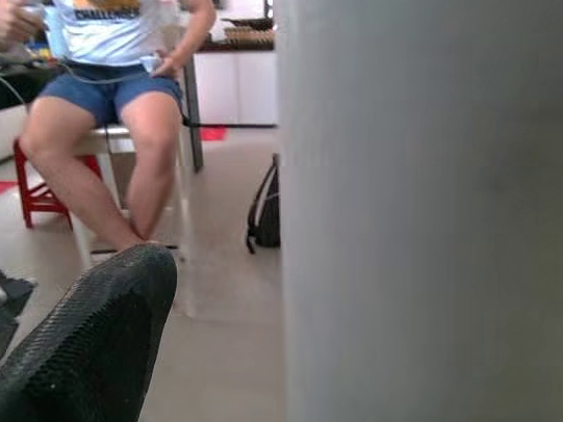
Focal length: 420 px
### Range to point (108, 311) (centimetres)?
around 6.9 cm

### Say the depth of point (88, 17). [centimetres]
around 119.1 cm

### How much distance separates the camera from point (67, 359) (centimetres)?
around 6.0 cm

